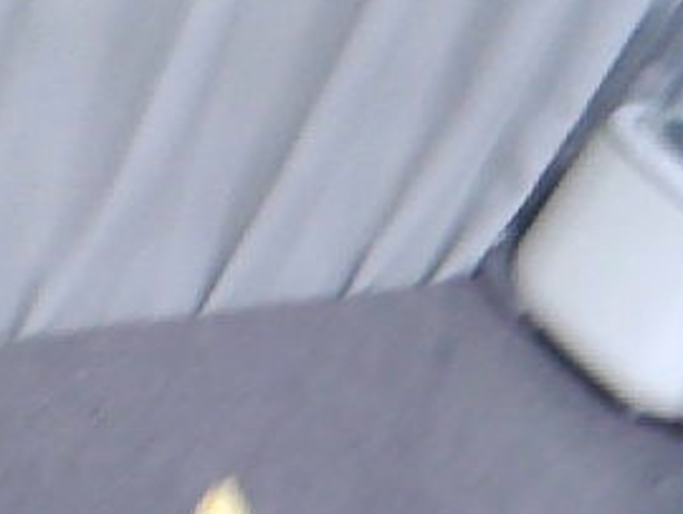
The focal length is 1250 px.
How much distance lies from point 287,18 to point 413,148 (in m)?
0.183

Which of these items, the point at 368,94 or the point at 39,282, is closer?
the point at 39,282

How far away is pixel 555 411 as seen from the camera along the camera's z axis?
874 millimetres

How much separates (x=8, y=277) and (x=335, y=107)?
7.95 inches

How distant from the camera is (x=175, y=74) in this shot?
62.6 centimetres

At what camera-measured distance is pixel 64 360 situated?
0.706 m

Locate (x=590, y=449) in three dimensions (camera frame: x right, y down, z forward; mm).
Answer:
(173, 134, 855)

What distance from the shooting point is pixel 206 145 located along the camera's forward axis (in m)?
0.713

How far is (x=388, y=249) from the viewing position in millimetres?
888

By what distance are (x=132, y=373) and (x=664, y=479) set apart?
1.258ft

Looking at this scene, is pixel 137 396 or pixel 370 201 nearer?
pixel 137 396

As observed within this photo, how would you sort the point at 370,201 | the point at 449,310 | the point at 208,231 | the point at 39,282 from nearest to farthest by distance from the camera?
the point at 39,282 < the point at 208,231 < the point at 370,201 < the point at 449,310

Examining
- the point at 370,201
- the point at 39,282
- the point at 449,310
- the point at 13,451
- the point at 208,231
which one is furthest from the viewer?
the point at 449,310

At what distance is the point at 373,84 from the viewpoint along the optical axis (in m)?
0.736

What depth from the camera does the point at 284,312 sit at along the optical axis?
2.732ft

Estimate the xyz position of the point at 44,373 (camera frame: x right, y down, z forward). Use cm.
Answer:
(-15.9, 6.3, 69.1)

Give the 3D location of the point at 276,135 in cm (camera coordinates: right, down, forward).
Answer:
(-3.7, -7.0, 73.1)

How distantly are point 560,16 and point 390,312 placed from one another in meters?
0.235

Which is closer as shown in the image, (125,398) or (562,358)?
(125,398)

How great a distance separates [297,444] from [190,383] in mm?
71

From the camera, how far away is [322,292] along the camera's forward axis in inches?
34.17

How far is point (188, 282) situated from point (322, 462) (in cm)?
14.1

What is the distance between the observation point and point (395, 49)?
741 millimetres
